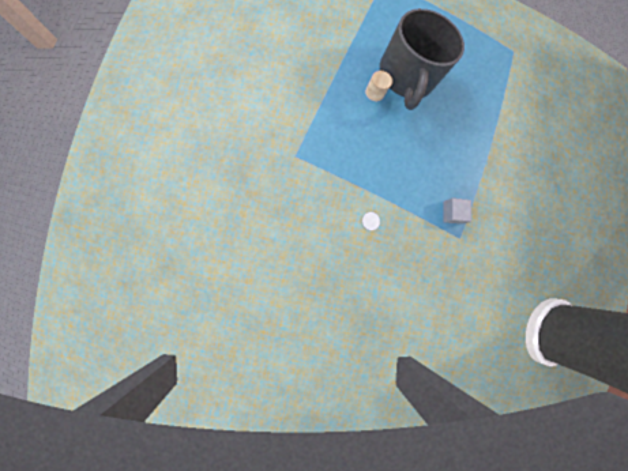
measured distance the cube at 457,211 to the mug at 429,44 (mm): 213
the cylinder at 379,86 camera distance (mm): 394
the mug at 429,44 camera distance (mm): 410
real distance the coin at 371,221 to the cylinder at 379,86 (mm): 155
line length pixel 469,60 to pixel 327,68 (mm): 205
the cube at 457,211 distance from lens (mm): 401
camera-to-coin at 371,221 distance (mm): 416
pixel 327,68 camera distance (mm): 428
